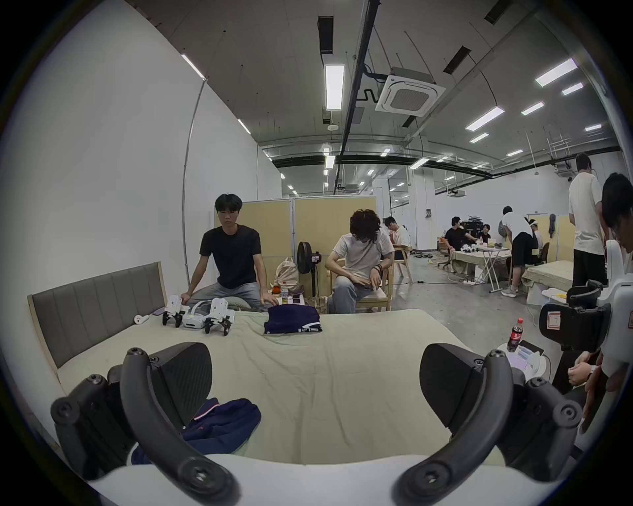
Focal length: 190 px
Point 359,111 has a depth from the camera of 5.211 m.
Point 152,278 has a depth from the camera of 1.093 m.
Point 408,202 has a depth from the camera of 7.042 m.
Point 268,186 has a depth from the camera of 4.597 m.
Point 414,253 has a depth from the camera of 6.548 m.
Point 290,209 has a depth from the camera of 2.142 m.
